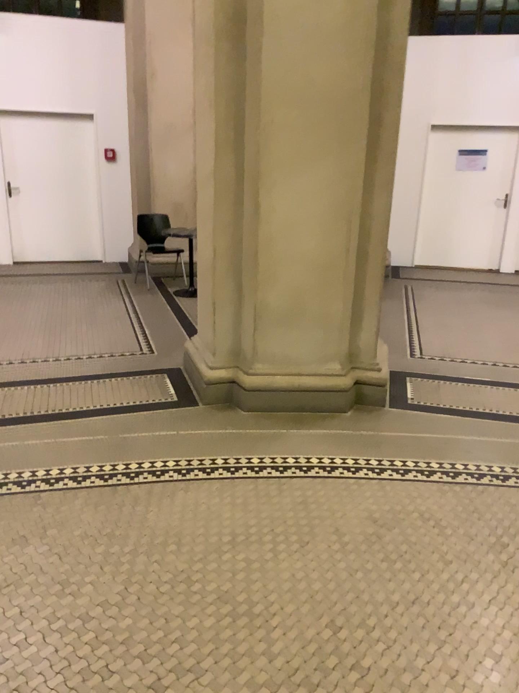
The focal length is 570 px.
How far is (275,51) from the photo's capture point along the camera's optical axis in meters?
3.02

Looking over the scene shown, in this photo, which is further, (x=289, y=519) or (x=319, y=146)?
(x=319, y=146)

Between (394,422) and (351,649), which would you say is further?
(394,422)

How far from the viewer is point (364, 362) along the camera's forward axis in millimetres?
3725

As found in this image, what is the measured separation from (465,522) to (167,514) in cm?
130

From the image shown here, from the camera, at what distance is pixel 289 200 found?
3254 millimetres

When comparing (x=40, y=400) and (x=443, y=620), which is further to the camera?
(x=40, y=400)

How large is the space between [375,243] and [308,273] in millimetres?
445

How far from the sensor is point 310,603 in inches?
79.2

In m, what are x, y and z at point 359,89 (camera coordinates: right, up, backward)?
(0.55, 1.36, -3.12)

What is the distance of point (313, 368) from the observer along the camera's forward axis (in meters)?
3.58

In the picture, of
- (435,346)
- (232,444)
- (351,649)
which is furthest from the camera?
(435,346)

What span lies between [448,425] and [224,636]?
208cm

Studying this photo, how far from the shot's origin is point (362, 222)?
11.0ft

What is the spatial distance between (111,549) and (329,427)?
1490 millimetres

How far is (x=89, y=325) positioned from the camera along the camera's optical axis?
495 centimetres

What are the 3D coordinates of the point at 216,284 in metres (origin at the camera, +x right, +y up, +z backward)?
(-0.27, 0.35, -3.62)

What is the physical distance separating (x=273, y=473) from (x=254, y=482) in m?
0.12

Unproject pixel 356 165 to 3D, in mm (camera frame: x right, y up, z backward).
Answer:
(560, 987, -3246)

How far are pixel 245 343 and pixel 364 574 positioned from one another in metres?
1.71

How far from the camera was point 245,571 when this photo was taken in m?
2.16

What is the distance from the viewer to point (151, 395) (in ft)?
12.2

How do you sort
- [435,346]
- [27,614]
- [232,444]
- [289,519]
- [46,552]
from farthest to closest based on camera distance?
[435,346], [232,444], [289,519], [46,552], [27,614]
